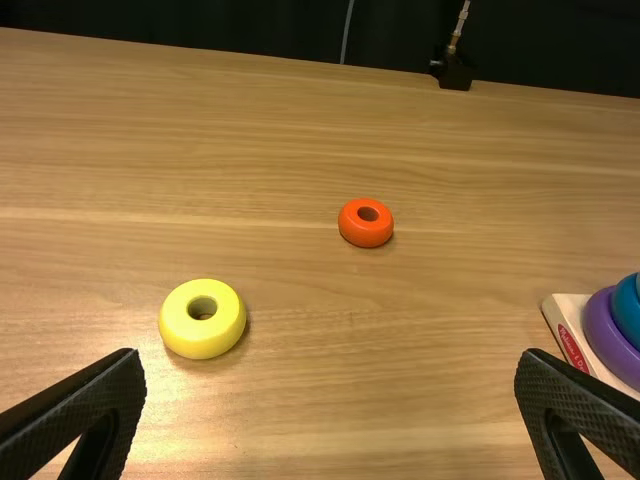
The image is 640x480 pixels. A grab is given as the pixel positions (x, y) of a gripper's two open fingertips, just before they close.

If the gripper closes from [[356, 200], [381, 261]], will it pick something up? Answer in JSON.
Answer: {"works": true}

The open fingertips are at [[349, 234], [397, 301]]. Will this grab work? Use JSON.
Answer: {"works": false, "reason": "finger_hits_object"}

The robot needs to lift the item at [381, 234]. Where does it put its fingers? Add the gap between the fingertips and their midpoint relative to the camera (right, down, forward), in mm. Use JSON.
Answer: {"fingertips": [[325, 218], [403, 240]], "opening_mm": 64, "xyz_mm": [32, -7, 311]}

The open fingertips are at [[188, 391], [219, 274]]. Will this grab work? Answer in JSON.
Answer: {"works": true}

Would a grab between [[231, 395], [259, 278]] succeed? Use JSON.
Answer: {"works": false, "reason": "slips"}

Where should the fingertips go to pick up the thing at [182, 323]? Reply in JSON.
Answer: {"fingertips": [[140, 337], [263, 315]]}

